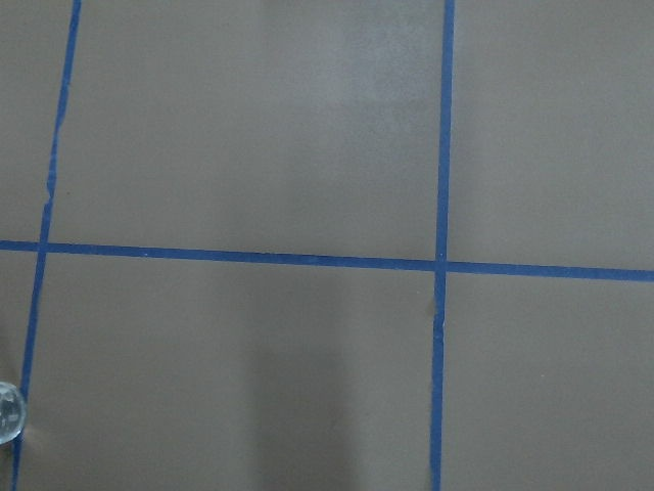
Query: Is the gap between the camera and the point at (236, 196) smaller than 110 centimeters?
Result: yep
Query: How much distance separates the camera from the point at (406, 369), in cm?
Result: That's 43.6 centimeters.
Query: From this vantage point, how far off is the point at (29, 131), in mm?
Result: The depth is 503 millimeters.
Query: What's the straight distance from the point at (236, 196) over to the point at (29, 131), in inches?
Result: Around 9.5 inches, point to point.
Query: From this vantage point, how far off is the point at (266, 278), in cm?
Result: Approximately 45.9 centimeters.
